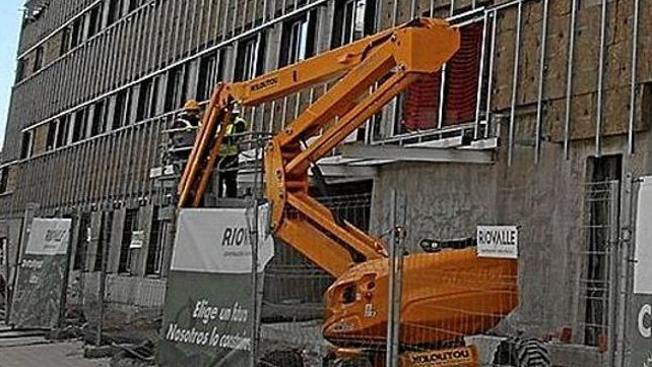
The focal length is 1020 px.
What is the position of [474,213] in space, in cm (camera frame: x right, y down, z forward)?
(206, 42, 1401)

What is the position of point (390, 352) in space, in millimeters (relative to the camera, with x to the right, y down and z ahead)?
(518, 1353, 8168)

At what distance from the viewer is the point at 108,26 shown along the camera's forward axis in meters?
33.3

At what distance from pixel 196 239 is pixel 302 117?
1990mm

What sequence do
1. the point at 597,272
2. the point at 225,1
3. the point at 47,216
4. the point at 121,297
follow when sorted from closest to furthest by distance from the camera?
the point at 597,272
the point at 121,297
the point at 225,1
the point at 47,216

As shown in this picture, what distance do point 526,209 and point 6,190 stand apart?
34527mm

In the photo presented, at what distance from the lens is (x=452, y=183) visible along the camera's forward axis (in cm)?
1457

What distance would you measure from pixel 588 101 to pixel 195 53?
1517 cm

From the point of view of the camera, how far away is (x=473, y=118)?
1438 cm

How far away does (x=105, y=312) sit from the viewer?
15831 mm

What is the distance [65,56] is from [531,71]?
91.9 ft

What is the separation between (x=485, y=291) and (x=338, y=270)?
2.01 meters

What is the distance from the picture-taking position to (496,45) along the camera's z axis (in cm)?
1394

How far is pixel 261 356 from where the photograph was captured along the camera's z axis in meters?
11.5

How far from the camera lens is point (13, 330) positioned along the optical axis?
17.6 meters

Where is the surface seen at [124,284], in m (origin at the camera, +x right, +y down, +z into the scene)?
(-3.46, 1.73, 17.64)

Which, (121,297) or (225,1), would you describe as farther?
(225,1)

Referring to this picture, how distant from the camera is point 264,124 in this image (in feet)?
68.0

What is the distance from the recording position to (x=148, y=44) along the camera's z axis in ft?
96.0

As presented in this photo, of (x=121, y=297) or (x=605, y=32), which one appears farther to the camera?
(x=121, y=297)

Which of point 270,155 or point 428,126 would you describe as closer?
point 270,155

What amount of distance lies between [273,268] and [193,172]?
333 centimetres

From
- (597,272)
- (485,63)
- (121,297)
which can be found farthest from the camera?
(121,297)
